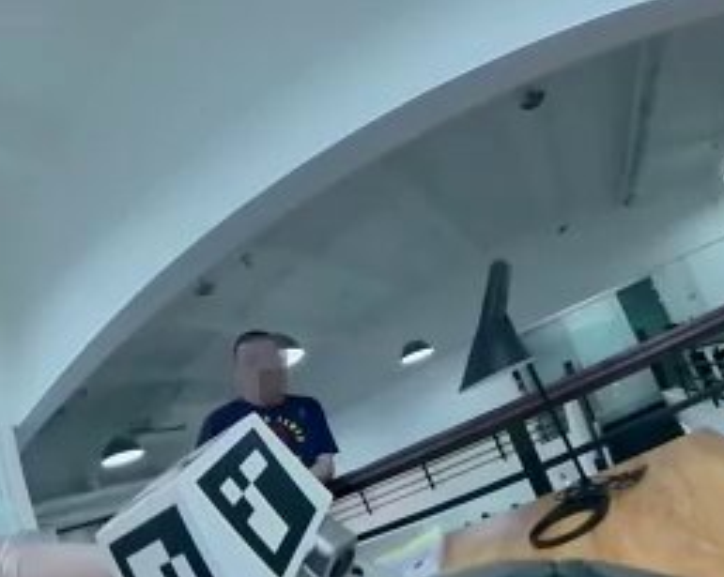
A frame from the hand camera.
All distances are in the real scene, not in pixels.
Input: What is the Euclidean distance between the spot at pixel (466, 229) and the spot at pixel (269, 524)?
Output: 17.8 ft
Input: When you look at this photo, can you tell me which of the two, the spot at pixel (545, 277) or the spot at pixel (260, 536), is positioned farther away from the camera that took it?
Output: the spot at pixel (545, 277)
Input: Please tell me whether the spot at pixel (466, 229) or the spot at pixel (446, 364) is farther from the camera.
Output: the spot at pixel (446, 364)
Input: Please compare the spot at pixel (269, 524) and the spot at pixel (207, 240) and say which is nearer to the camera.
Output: the spot at pixel (269, 524)
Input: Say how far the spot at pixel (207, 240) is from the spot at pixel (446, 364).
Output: 16.1 ft
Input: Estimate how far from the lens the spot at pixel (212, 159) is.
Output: 6.6 ft
